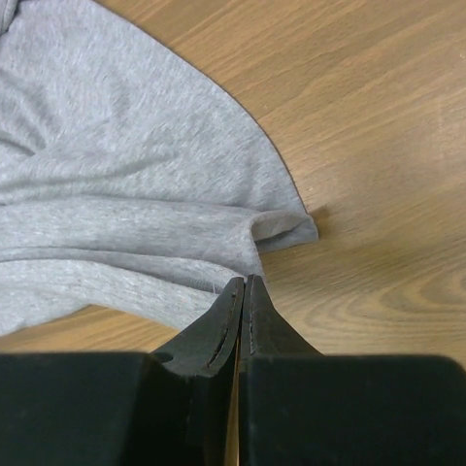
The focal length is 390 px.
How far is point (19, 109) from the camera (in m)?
0.292
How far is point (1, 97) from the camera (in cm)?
29.0
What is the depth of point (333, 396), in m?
0.031
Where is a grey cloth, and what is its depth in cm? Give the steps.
Location: (115, 183)
Edges: (132, 25), (132, 313)
Span in the image = 313 − 25 = 288 px
Actual span ≈ 19.7 cm
Depth = focal length × actual span / span in the image = 390 × 19.7 / 288 = 26.7 cm
